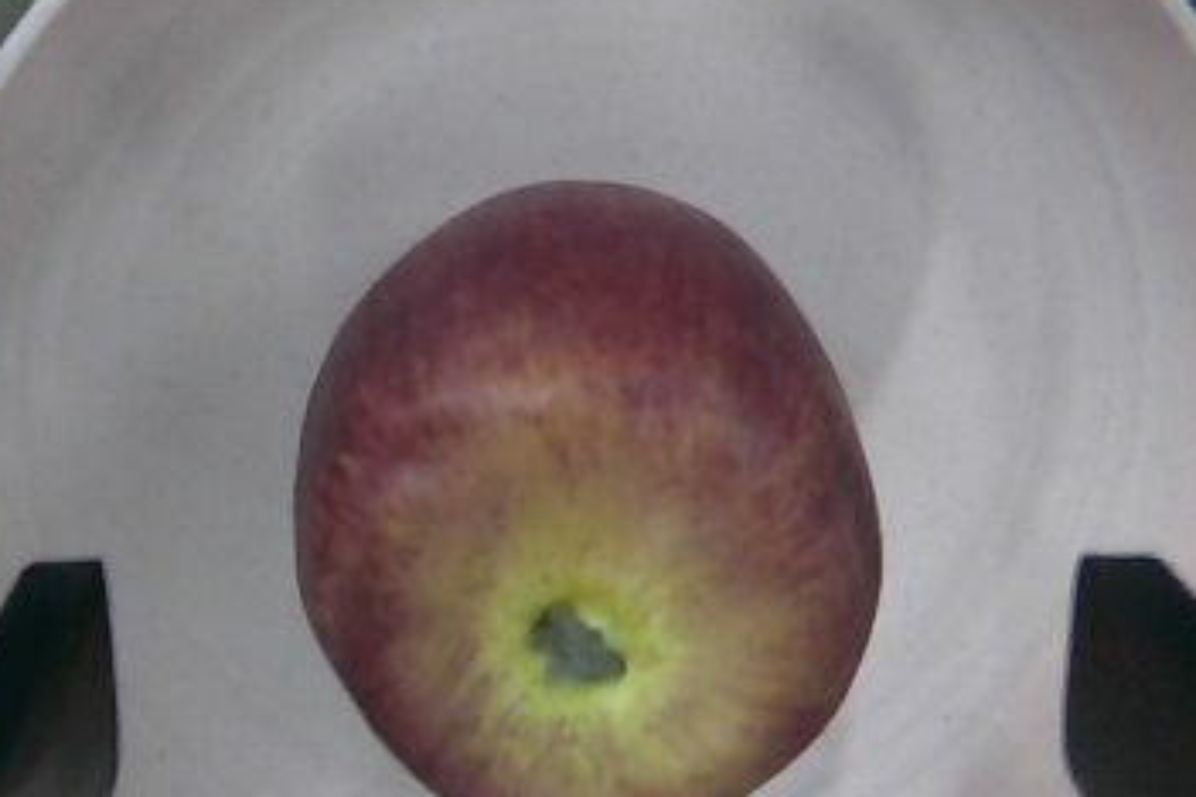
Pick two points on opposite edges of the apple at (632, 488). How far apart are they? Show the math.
Physical span ≈ 6.8 cm
Opposite edges: (320, 645), (841, 384)
Apparent span = √((841 - 320)² + (645 - 384)²) = 583 px
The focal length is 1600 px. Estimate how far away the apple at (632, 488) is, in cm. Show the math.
Depth = focal length · physical span / apparent span = 1600 · 6.8 / 583 = 18.7 cm
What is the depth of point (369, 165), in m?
0.230
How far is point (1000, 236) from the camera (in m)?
0.235
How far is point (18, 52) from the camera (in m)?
0.200
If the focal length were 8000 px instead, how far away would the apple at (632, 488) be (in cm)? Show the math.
Depth = focal length · physical span / apparent span = 8000 · 6.8 / 583 = 93.3 cm
